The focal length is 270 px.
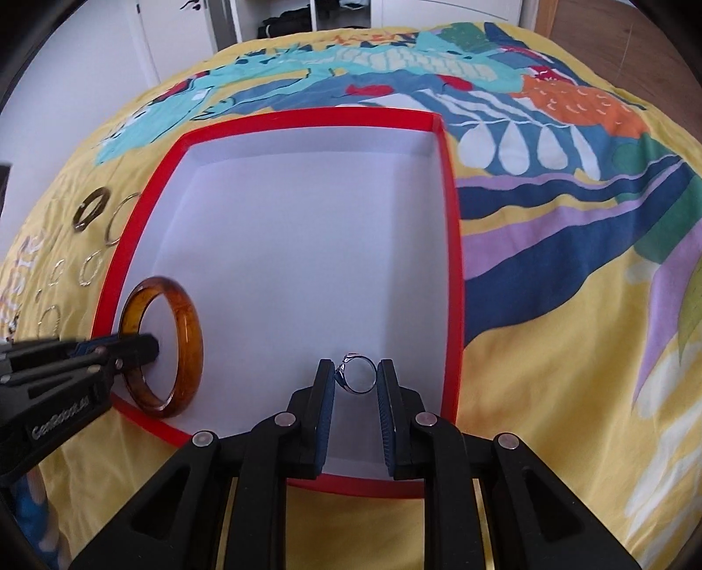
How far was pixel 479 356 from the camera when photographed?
120 millimetres

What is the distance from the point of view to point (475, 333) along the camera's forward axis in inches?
4.91

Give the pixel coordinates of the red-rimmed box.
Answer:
[447,184]

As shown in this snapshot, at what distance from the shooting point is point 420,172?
0.169m

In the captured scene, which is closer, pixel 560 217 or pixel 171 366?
pixel 171 366

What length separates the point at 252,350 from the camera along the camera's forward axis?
13.0 centimetres

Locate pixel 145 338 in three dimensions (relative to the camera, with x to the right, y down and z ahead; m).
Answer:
(-0.123, 0.022, 0.120)

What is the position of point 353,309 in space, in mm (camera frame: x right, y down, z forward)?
(-2, 5, 138)

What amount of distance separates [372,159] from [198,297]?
0.491 feet

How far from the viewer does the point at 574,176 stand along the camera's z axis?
0.567ft

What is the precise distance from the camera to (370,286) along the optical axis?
141mm

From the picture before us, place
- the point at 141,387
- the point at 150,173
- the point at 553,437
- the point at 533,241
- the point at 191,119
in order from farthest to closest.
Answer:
the point at 191,119, the point at 150,173, the point at 533,241, the point at 141,387, the point at 553,437

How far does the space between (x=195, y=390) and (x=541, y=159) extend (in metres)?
0.324

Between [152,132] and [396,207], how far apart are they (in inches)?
17.66

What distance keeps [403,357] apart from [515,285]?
0.248 feet

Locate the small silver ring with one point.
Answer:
(357,375)

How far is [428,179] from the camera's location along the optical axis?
6.51 inches

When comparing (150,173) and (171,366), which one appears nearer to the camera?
(171,366)

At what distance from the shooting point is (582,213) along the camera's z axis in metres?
0.147
